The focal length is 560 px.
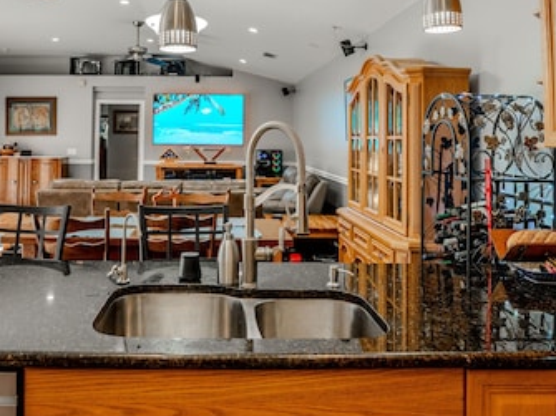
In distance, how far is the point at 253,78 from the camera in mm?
10117

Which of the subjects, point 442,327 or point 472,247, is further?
point 472,247

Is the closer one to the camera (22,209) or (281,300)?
(281,300)

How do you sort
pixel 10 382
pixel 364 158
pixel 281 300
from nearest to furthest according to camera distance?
pixel 10 382, pixel 281 300, pixel 364 158

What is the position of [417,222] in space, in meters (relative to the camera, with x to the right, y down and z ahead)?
(0.74, 0.08, 3.18)

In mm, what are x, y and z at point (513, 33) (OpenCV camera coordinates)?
(1168, -878, 3052)

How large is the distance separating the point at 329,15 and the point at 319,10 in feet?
0.43

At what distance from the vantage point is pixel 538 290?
1857 mm

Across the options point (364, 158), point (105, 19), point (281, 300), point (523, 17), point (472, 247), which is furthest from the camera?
point (105, 19)

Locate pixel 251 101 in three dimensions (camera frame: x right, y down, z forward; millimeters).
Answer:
(-505, -1891, 10083)

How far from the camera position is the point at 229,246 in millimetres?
1731

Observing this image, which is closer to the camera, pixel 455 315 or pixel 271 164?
pixel 455 315

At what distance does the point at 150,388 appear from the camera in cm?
112

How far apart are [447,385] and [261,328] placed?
24.2 inches

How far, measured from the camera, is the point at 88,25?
7588 mm

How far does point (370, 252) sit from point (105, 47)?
7126 mm

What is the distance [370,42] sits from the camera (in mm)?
5468

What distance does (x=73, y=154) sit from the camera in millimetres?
9829

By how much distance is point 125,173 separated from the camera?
404 inches

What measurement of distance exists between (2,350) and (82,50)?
368 inches

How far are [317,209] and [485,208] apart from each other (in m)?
4.53

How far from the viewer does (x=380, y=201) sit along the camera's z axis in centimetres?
368

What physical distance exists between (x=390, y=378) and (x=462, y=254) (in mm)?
1179
